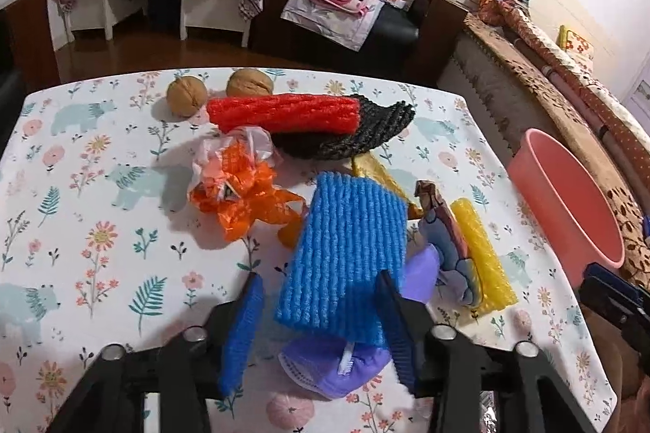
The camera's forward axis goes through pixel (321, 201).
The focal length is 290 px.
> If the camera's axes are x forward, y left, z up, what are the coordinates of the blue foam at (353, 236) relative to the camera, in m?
[0.138, -0.015, -0.014]
